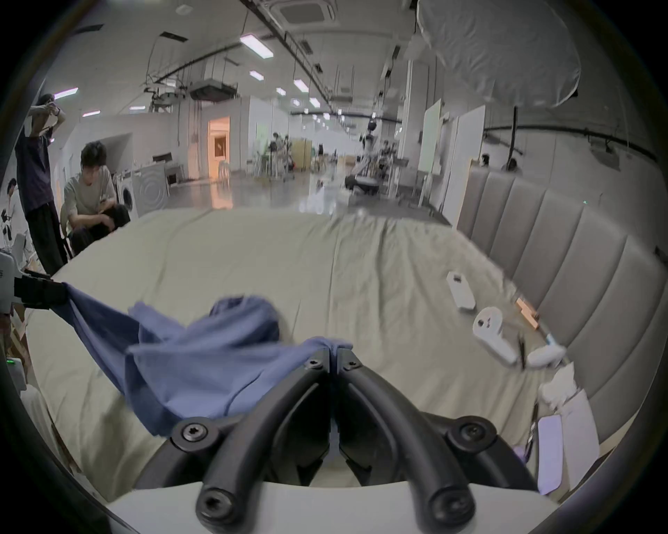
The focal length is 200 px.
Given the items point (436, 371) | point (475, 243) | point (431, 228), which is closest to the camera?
point (436, 371)

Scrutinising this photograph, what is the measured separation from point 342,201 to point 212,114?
643.9 centimetres

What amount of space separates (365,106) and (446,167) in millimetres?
4481

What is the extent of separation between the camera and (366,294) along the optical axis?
0.423m

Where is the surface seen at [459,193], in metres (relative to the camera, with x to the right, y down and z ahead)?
(1.764, -1.039, 2.293)

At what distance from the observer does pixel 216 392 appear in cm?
17.5

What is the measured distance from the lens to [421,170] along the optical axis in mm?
3401

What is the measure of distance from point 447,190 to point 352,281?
125.61 inches

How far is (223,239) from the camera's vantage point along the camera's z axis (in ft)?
1.995

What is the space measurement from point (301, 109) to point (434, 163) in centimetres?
523.6

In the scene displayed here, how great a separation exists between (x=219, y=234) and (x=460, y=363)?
2.614 ft

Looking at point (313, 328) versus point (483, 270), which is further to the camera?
point (483, 270)

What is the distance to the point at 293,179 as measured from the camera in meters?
4.990

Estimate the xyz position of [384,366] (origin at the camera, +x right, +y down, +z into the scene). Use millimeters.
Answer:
(79, 156, 278)

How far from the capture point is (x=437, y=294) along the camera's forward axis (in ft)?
1.427

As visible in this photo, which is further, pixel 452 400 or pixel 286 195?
pixel 286 195

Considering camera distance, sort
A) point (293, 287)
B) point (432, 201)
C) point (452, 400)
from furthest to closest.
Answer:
point (432, 201)
point (293, 287)
point (452, 400)

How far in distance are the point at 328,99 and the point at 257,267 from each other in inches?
293.15

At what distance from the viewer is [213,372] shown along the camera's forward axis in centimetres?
19.1

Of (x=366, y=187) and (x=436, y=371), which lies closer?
(x=436, y=371)

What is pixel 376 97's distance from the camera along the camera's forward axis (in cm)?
493.4

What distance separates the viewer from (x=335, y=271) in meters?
0.494

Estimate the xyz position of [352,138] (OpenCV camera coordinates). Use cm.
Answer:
(59.1, -425.0, 559.5)
